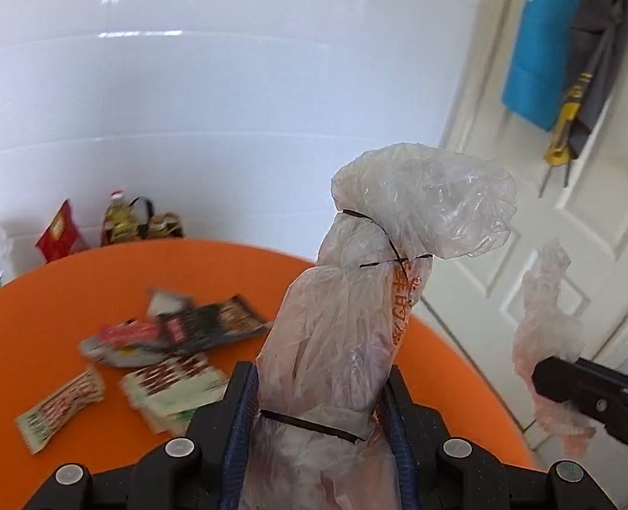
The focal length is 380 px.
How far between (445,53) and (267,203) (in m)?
0.548

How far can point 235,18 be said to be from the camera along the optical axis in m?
0.636

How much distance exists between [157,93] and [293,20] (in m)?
0.313

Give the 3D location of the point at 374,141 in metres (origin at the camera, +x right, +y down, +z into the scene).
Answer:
(0.139, -0.261, 0.855)

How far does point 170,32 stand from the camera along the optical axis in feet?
2.061

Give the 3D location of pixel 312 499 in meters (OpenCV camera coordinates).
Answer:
(0.000, 0.062, 0.084)

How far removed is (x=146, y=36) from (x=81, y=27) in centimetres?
15.1

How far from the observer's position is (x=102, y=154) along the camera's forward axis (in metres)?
0.756

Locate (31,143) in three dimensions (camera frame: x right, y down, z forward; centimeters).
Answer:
(-66.0, -26.2, 69.2)

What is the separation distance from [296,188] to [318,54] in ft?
1.056

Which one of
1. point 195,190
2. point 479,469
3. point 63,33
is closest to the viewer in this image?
point 479,469

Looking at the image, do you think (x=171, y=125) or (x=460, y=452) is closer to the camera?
(x=460, y=452)

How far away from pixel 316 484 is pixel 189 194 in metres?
0.855

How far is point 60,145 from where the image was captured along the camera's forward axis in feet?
2.350

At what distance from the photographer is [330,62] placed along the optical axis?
0.725 m

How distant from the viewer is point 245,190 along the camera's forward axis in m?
0.882

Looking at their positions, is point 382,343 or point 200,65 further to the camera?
point 200,65

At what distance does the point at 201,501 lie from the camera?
60mm

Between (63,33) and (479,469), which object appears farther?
(63,33)

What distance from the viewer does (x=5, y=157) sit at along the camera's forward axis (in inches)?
27.06

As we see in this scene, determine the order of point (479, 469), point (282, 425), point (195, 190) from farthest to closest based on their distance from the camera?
point (195, 190) → point (282, 425) → point (479, 469)

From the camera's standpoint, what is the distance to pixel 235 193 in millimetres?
881
